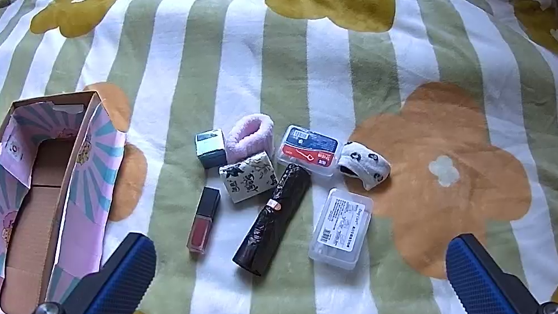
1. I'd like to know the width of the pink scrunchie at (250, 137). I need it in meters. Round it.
roughly 0.06 meters
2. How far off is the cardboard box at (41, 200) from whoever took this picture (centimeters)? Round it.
roughly 40 centimeters
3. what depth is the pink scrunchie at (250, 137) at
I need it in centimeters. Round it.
roughly 43 centimeters
